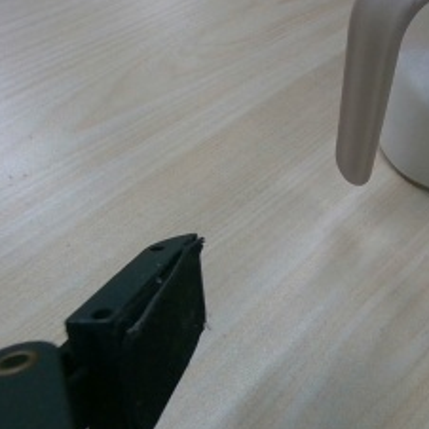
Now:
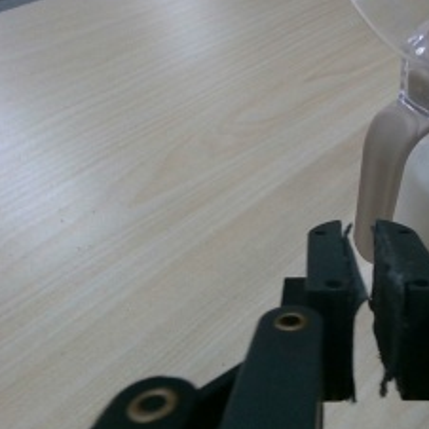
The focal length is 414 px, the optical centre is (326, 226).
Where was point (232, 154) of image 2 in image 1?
[196, 77]
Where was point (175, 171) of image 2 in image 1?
[129, 94]
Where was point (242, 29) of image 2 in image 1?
out of view
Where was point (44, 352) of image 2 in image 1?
out of view
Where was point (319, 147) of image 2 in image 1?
[297, 70]
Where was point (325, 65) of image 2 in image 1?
out of view
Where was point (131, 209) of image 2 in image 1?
[76, 135]
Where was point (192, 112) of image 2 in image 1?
[150, 33]
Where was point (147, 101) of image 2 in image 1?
[97, 20]
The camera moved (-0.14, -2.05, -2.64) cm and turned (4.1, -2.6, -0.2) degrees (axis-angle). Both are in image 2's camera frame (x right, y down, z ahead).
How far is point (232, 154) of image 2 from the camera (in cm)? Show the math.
Match in image 1: (196, 77)
Lens distortion: small
Corrected for the turn = (196, 77) rotated by (-4.1, 2.6, 0.2) degrees = (219, 111)
Disparity in y = 111 - 154 = -43 px
Pixels from centre = 111 - 226 = -115 px
Depth = (focal length · move down - pixels from centre · move ahead) / disparity = (414 · (-2.05) - (-115) · (-2.64)) / (-43) = (-848.7 - 303.6) / (-43) = -1152.3 / (-43) = 26.8 cm
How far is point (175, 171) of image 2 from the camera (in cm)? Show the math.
Match in image 1: (129, 94)
Lens distortion: small
Corrected for the turn = (129, 94) rotated by (-4.1, 2.6, 0.2) degrees = (156, 128)
Disparity in y = 128 - 171 = -43 px
Pixels from centre = 128 - 226 = -98 px
Depth = (focal length · move down - pixels from centre · move ahead) / disparity = (414 · (-2.05) - (-98) · (-2.64)) / (-43) = (-848.7 - 258.72) / (-43) = -1107.42 / (-43) = 25.8 cm
